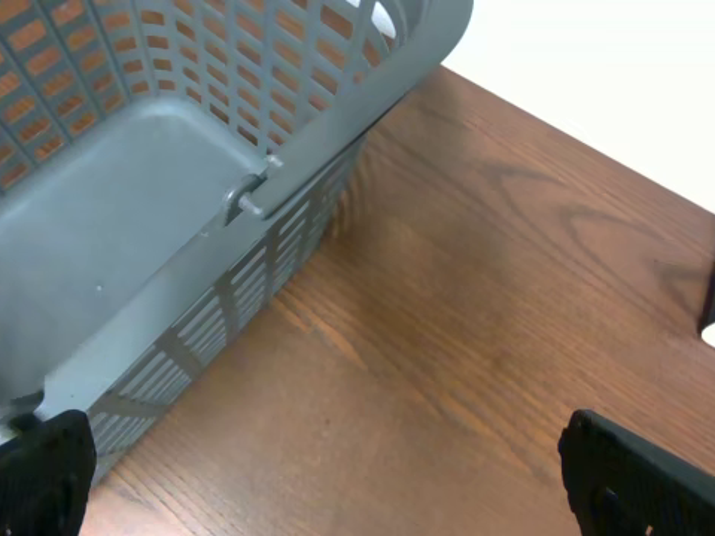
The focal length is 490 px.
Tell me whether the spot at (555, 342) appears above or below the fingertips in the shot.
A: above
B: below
A
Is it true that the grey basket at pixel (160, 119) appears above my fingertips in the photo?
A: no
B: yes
B
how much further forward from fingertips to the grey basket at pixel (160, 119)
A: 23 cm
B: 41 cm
B
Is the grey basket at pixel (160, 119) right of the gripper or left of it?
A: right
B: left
B
